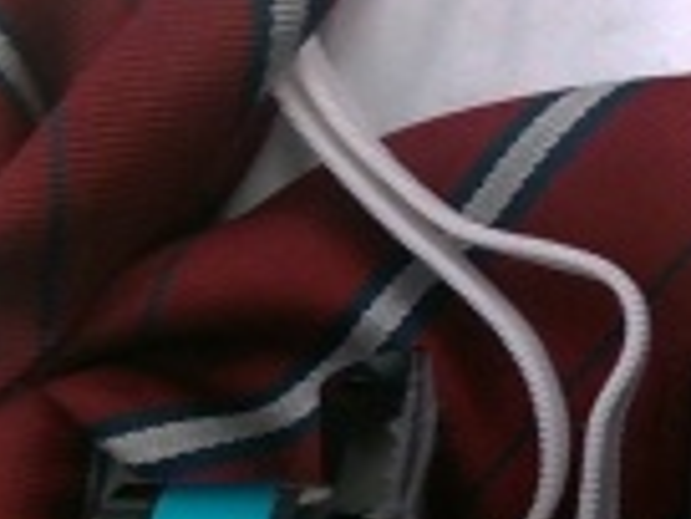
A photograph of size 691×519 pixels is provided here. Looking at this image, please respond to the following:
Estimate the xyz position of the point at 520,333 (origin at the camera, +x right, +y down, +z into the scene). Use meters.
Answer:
(0.016, 0.007, 0.102)

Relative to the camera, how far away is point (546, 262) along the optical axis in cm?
10.4

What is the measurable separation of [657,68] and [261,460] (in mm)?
56

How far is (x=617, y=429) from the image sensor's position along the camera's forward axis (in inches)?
4.03

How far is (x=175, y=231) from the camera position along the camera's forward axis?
0.111 metres

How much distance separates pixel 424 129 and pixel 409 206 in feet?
0.041

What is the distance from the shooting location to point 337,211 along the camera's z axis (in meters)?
0.110

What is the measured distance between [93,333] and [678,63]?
0.209 ft

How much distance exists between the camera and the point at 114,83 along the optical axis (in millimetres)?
102

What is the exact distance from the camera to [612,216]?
0.346 feet

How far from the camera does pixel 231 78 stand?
104 mm

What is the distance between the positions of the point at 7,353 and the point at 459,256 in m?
0.043

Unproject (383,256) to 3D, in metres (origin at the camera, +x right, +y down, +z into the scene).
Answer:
(0.004, 0.000, 0.109)

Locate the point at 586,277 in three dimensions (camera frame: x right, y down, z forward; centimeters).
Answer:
(2.3, 0.2, 10.4)

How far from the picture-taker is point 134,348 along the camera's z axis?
0.109 meters

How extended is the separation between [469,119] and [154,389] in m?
0.041

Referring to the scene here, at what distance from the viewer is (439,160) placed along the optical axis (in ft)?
0.373

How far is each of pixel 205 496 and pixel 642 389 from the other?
0.045 m
